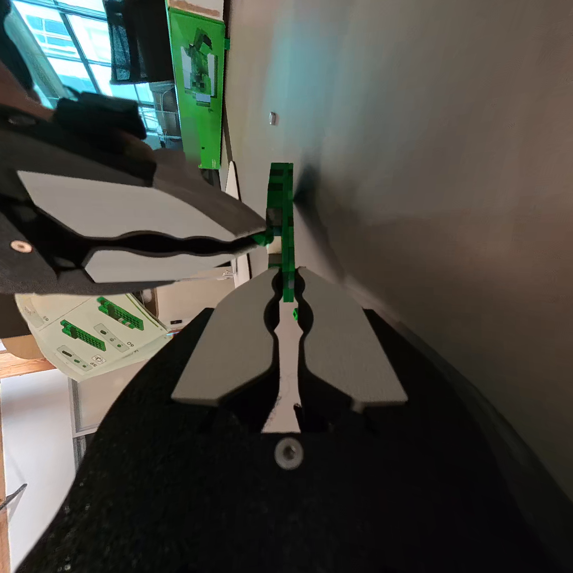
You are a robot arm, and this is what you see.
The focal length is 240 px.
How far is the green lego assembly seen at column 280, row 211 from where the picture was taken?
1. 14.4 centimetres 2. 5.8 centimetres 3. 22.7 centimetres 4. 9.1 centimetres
1
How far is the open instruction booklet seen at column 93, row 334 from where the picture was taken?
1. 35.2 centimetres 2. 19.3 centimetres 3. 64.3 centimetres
1
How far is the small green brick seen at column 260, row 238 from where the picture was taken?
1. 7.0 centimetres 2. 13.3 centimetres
2
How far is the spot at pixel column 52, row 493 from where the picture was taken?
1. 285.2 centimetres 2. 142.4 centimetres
1
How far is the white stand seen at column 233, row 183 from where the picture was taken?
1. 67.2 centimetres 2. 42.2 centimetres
2
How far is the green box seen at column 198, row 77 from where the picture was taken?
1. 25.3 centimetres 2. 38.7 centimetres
2
